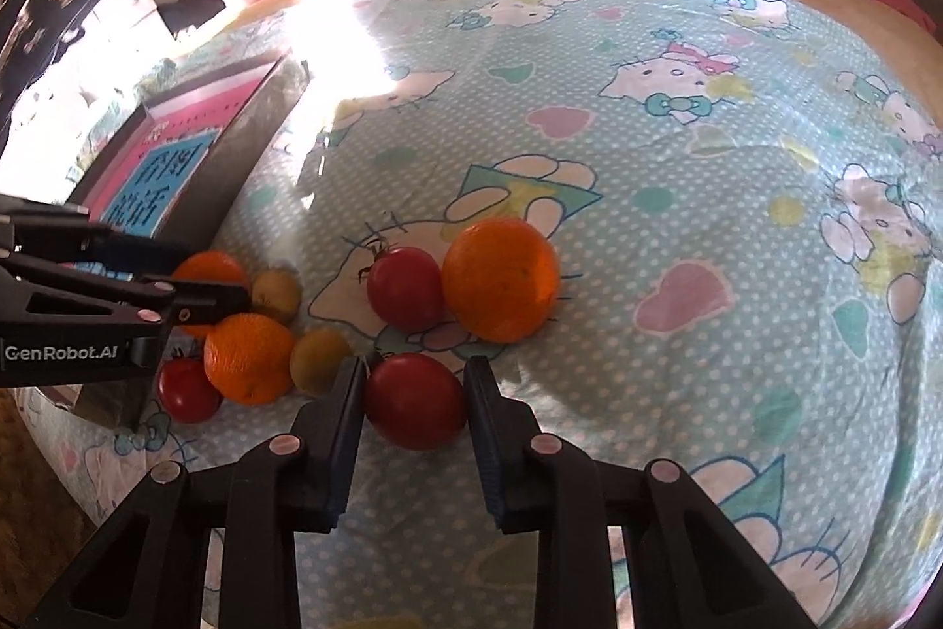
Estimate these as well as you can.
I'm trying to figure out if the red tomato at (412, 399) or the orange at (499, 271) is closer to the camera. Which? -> Should be the red tomato.
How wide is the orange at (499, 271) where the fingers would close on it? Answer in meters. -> 0.042 meters wide.
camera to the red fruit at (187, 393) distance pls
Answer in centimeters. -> I'd estimate 14.2 centimeters.
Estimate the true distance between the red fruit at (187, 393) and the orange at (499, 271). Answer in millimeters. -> 134 millimeters or so.
